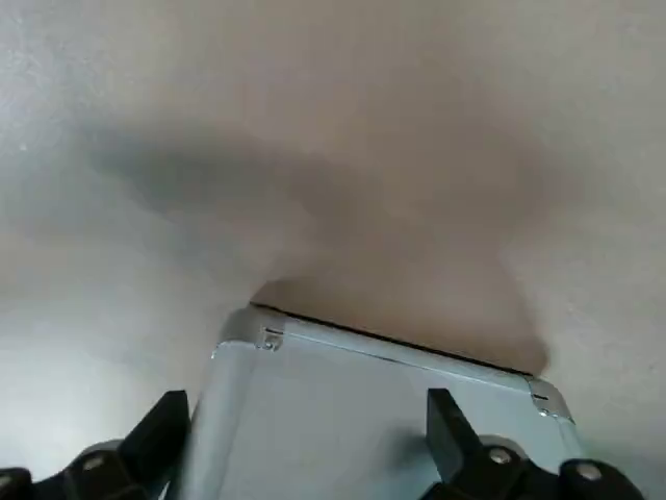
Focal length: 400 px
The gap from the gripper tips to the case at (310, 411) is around 1.6 cm.
